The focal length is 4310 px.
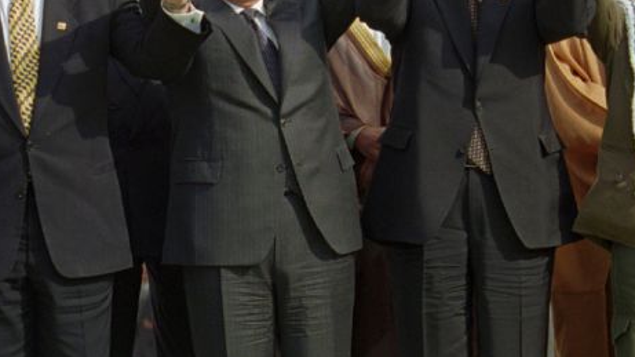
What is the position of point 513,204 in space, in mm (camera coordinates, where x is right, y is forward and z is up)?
(555, 12271, -74)

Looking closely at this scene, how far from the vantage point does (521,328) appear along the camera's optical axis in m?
12.3

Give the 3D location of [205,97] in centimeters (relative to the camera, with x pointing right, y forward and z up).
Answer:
(-31, 1200, 23)

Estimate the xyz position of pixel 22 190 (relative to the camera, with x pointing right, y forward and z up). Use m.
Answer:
(-0.81, 11.83, -0.03)

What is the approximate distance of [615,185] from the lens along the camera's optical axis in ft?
40.8

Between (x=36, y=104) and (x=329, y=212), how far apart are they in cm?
89

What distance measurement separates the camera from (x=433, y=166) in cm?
1228

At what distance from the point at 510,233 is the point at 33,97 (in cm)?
144

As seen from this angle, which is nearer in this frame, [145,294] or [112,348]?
[112,348]

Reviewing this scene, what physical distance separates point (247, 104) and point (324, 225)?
0.40m

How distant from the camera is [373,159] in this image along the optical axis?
1307 centimetres

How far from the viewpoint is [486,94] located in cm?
1238

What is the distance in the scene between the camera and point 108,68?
12.7 meters

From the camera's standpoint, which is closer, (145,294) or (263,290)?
(263,290)

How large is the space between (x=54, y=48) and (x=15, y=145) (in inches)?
12.0

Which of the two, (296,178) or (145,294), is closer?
(296,178)

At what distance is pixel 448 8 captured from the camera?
12.5 metres

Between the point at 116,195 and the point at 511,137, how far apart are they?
1177 mm

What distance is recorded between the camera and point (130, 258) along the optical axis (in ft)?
39.5

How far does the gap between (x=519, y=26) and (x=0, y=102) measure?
158 centimetres

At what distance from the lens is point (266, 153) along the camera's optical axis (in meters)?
12.0
